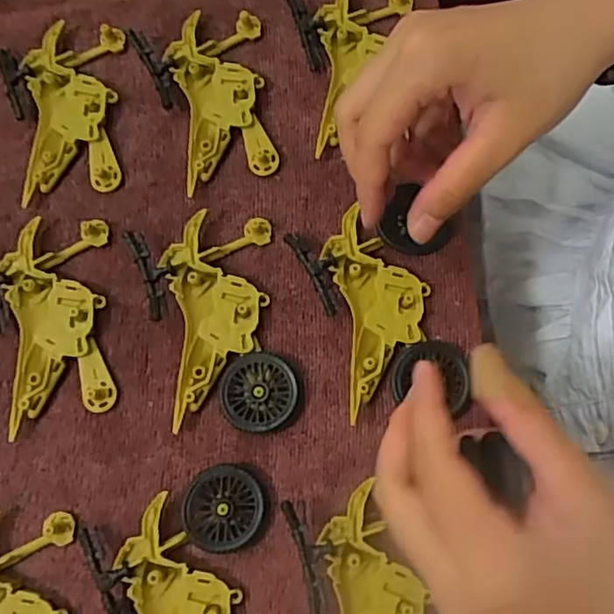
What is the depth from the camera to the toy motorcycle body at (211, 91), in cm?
33.7
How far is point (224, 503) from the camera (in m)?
0.277
